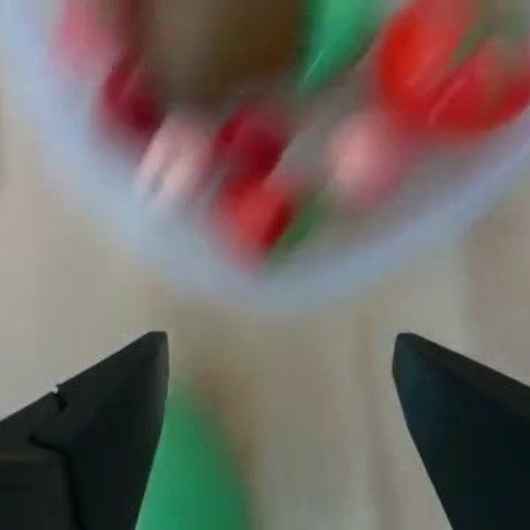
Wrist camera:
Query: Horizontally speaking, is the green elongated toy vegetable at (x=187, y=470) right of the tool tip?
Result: No
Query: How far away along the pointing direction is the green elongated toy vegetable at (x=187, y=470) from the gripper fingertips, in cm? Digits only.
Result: 7.3
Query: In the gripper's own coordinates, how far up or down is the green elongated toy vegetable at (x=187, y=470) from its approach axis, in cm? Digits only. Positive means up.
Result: -10.2
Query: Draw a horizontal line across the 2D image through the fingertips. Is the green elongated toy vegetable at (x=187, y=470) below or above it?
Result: Below
